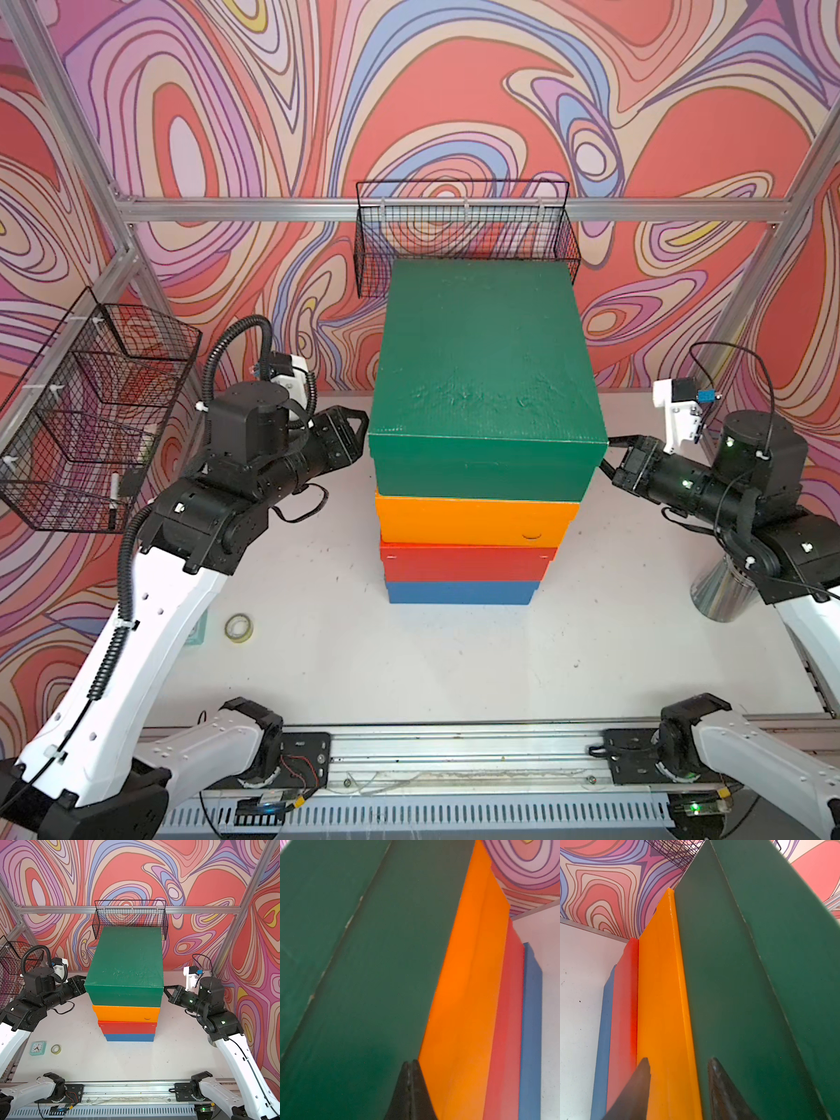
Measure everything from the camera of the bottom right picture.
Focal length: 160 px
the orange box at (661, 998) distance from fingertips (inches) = 4.3
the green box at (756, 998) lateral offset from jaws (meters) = right by 0.052
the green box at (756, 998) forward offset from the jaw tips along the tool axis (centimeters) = 2.5
